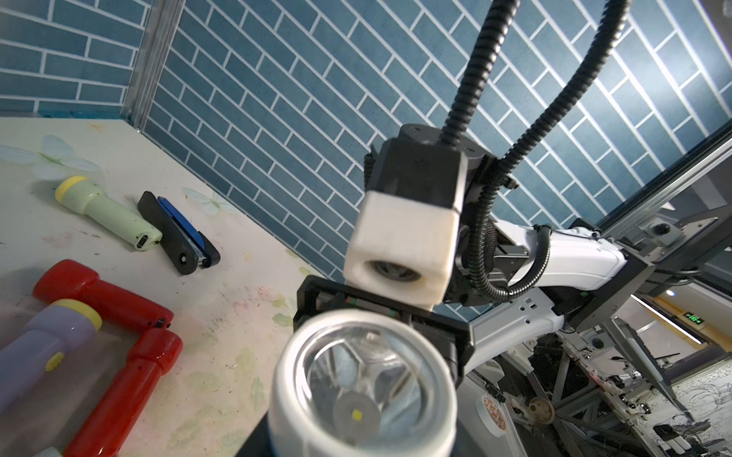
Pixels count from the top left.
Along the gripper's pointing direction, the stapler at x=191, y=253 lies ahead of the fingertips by 28.6 cm.
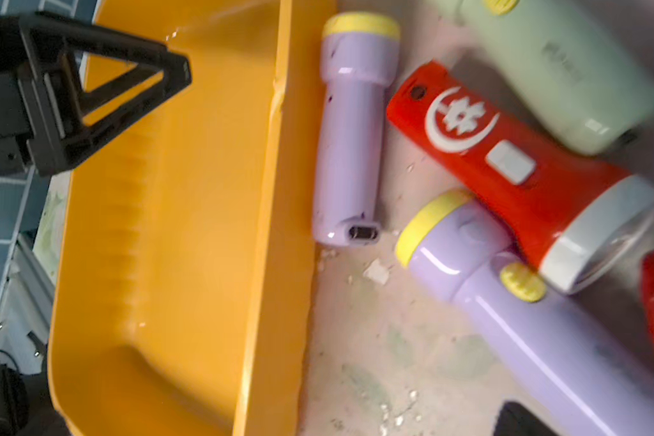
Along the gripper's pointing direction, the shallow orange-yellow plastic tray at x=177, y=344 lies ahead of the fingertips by 21.0 cm.
